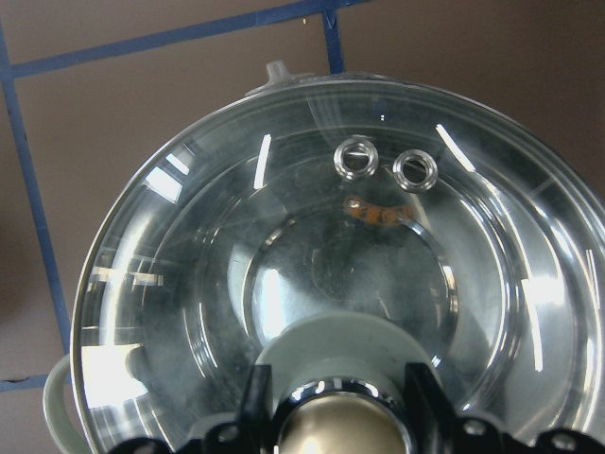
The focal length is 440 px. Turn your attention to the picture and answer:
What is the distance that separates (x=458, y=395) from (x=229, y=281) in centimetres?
14.9

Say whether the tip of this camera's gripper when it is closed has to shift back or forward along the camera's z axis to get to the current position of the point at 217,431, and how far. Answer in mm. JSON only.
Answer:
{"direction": "back", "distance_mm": 50}

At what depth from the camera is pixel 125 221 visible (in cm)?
19.3

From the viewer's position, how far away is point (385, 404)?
0.13 metres

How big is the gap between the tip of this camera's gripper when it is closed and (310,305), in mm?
114

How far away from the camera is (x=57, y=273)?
337mm

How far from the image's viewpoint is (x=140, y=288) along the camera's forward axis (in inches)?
8.35

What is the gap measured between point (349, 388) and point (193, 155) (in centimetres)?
12.0

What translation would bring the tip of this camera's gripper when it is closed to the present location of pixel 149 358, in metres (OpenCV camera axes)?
(-0.090, 0.007, 0.058)

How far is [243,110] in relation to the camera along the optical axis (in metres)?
0.19

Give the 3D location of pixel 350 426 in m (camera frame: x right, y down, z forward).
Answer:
(0.012, 0.058, 0.125)

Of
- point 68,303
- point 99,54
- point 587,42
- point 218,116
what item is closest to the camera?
point 218,116

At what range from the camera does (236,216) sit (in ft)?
0.79

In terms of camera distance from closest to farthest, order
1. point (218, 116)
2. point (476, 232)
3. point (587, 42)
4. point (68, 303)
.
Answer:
point (218, 116) → point (476, 232) → point (587, 42) → point (68, 303)

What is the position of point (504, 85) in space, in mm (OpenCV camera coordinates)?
(132, -93, 294)

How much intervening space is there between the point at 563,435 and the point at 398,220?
0.16 m

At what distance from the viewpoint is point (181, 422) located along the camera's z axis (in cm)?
22.3

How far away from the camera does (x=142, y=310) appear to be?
215 millimetres

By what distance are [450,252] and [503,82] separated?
0.13 metres

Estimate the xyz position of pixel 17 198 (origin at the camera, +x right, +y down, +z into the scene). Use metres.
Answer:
(-0.222, -0.020, 0.333)

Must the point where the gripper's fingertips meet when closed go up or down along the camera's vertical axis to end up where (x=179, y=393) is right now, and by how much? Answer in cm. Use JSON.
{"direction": "down", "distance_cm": 2.9}

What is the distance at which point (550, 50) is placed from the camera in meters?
0.29

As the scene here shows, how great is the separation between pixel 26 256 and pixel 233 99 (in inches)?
7.95

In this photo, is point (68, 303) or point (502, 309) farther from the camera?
point (68, 303)

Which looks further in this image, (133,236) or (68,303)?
(68,303)

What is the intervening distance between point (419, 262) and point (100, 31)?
0.898 ft

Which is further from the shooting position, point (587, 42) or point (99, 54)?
point (99, 54)
